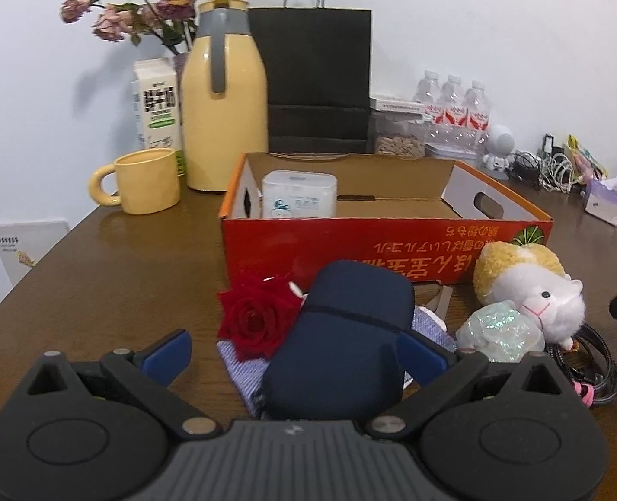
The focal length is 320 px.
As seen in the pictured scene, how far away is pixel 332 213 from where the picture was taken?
0.907 ft

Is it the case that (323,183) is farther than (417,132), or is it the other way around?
(417,132)

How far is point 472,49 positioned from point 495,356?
29.77 inches

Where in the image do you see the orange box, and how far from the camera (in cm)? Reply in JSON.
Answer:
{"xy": [383, 240], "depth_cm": 24.9}

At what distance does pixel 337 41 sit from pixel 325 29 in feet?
0.104

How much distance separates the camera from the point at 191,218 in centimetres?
40.2

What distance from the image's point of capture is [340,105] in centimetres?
55.9

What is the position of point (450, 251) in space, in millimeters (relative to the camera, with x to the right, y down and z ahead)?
(124, 1, 263)

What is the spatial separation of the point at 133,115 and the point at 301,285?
0.653 metres

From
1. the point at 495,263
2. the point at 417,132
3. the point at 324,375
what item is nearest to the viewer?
the point at 324,375

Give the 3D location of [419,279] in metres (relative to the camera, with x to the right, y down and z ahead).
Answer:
(0.100, 0.026, 0.277)

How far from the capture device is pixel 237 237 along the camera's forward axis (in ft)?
0.767

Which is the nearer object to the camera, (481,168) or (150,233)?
(150,233)

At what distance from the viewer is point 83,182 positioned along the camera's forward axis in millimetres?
702

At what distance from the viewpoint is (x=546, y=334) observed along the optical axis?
0.551 feet

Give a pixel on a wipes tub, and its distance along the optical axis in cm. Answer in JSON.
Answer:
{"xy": [299, 194], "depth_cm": 26.8}

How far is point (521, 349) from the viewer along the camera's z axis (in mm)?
148

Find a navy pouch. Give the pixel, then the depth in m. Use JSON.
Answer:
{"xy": [340, 343], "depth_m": 0.167}

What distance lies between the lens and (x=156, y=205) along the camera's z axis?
1.357ft

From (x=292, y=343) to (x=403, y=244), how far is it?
0.132m
